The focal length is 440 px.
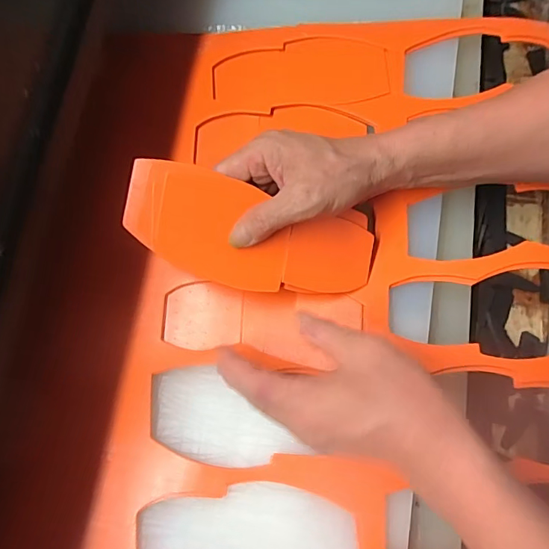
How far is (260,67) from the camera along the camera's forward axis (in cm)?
42.5

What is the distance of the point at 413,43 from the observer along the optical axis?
1.333ft

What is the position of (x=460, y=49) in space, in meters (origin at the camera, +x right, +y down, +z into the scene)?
(0.173, -0.210, 0.410)

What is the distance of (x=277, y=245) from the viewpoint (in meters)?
0.327

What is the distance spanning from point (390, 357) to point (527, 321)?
0.211 meters

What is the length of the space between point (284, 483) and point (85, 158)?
1.283 ft

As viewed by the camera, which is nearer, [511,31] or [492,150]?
[492,150]

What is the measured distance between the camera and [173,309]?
0.369 meters

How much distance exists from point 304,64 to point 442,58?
129 millimetres

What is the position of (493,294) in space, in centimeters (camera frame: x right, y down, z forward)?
(20.1, 1.8, 40.1)

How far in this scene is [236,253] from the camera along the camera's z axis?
32.4cm

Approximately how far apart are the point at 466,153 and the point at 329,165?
0.101 meters

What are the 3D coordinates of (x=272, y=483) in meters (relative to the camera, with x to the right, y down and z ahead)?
(-0.001, 0.157, 0.330)

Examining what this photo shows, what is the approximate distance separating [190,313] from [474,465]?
23.3 centimetres

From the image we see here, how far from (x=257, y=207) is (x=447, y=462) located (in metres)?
0.194

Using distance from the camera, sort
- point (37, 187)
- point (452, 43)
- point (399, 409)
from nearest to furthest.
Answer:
point (399, 409) → point (452, 43) → point (37, 187)

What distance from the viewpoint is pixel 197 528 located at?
0.326m

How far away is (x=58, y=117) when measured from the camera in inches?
18.49

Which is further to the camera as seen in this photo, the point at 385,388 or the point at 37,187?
the point at 37,187

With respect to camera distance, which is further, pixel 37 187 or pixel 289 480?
pixel 37 187

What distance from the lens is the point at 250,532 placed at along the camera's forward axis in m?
0.320

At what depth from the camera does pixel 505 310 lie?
1.301 ft

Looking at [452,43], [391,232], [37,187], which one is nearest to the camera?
[391,232]
